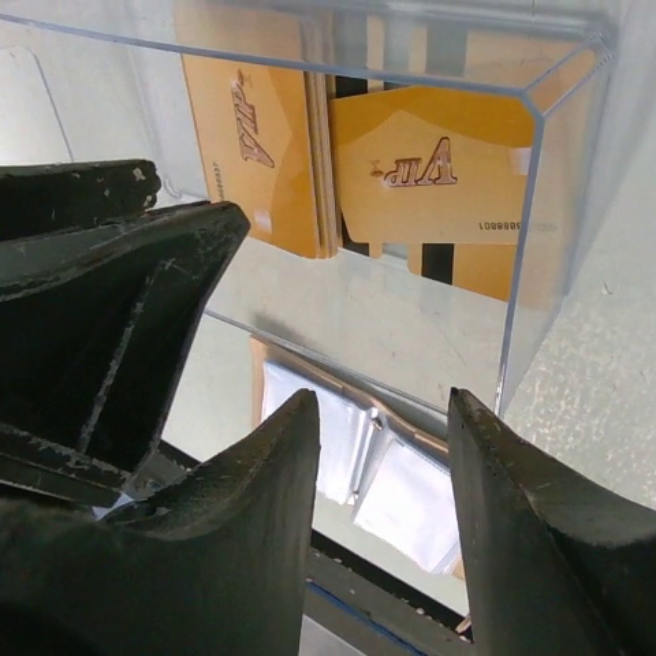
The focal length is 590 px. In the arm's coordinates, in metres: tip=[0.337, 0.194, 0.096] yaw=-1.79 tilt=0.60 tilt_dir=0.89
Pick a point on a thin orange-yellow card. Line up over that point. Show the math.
Thin orange-yellow card: pixel (429, 144)
Where the gripper would land: (503, 264)
Offset right in the image ≈ -0.028 m
Offset up in the image ≈ 0.038 m
Image right, in the arm's axes = (cos(yaw), sin(yaw)) = (cos(-1.79), sin(-1.79)) = (-0.217, -0.976)
Image up, in the arm's axes = (-sin(yaw), cos(yaw)) = (0.976, -0.217)
Move = offset right × image right + offset up × image up = -0.028 × (-0.217, -0.976) + 0.038 × (0.976, -0.217) = (0.043, 0.019) m
New position = tip + move = (0.337, 0.194) + (0.043, 0.019) = (0.380, 0.213) m
Distance to move = √(0.043² + 0.019²) = 0.047 m
Lined up before the move (within 0.02 m)? 0.047 ≥ 0.02, so no
